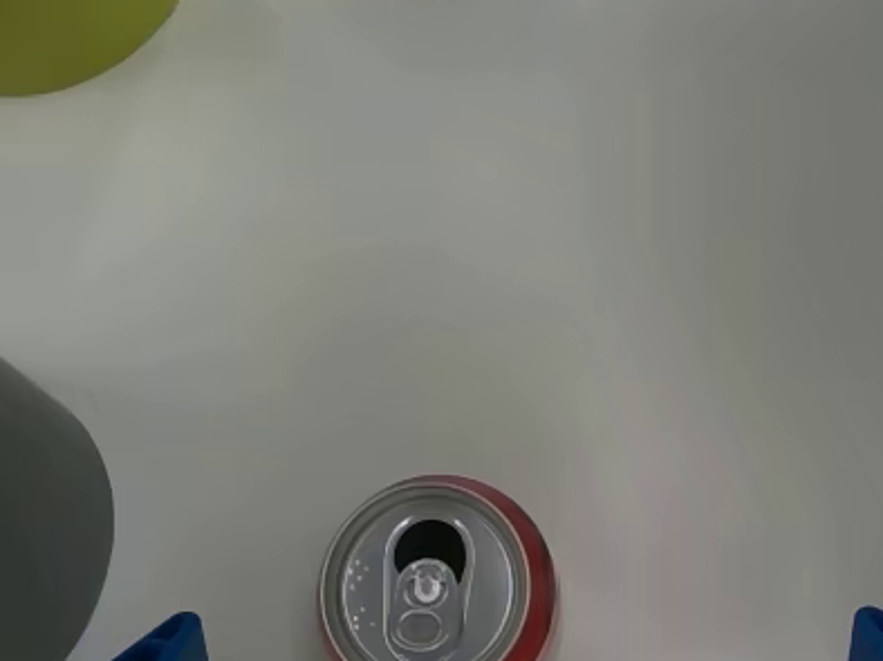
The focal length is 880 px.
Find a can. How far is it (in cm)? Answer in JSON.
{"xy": [424, 597], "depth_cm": 22.6}
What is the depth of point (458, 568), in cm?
23.4
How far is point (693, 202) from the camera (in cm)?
40.2
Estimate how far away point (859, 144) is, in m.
0.409
